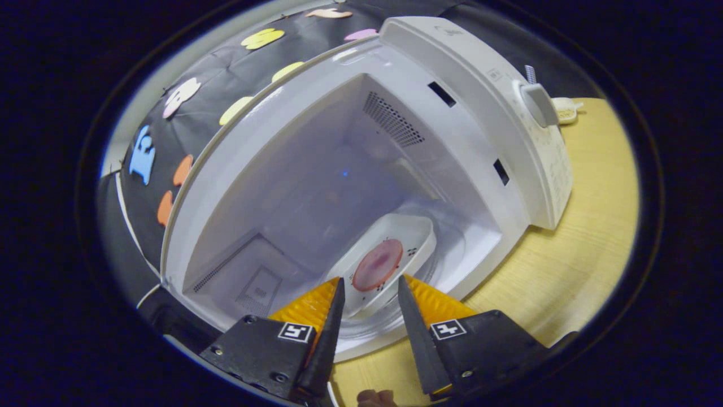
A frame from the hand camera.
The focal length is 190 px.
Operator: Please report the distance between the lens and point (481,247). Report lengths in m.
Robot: Somewhere near 0.133m.
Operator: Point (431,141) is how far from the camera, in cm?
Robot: Roughly 10.9cm from the viewpoint.
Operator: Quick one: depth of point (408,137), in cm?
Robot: Estimated at 13.0cm.
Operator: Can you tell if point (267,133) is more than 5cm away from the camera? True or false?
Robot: True
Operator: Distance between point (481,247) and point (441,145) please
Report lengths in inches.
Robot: About 4.2in, straight-line.
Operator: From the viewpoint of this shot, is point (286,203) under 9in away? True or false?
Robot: False
